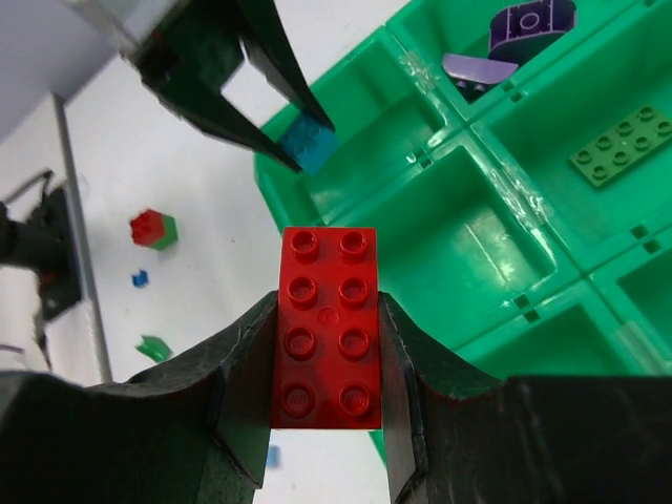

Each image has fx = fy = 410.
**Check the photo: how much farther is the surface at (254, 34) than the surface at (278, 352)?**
Roughly 98 mm

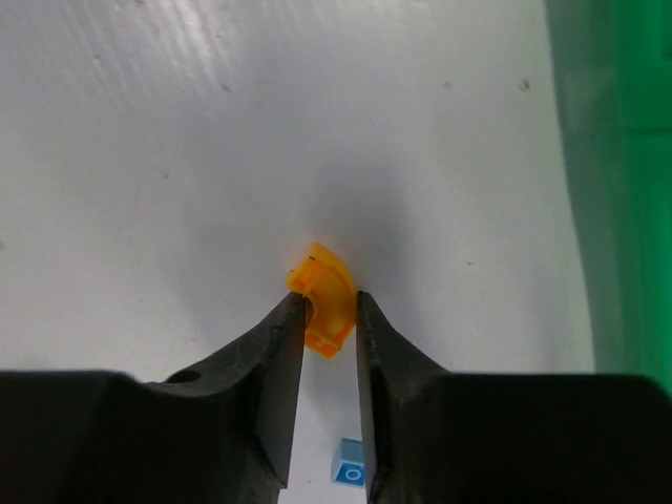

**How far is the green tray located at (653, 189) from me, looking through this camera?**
Roughly 101 mm

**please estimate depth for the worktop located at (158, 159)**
Roughly 129 mm

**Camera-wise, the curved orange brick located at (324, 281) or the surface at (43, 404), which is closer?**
The surface at (43, 404)

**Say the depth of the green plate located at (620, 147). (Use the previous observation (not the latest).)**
Roughly 293 mm

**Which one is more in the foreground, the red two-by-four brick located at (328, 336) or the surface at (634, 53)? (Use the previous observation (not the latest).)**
The red two-by-four brick located at (328, 336)

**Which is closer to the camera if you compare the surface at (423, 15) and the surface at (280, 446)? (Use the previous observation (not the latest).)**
The surface at (423, 15)

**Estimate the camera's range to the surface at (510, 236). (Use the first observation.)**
Roughly 322 mm

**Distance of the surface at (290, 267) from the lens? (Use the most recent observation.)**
Roughly 146 mm

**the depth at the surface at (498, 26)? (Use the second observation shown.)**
Roughly 114 mm

